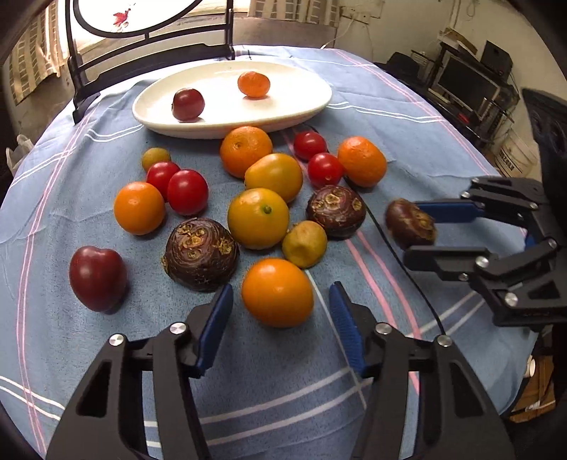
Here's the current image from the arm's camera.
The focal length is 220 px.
Question: With a gradient filter shading the upper part of the frame, which of the orange near 276,293 or the yellow-orange round fruit near 138,205 receives heavier shading?
Answer: The yellow-orange round fruit.

Question: To make space for a caption beside the yellow-orange round fruit near 138,205, away from the orange near 276,293, should the image be padded on the left or right edge?
Answer: Left.

Question: Would light from a torch held at the orange near 276,293 have to travel left or right across the picture to reach the yellow-orange round fruit near 138,205?
Answer: Left.

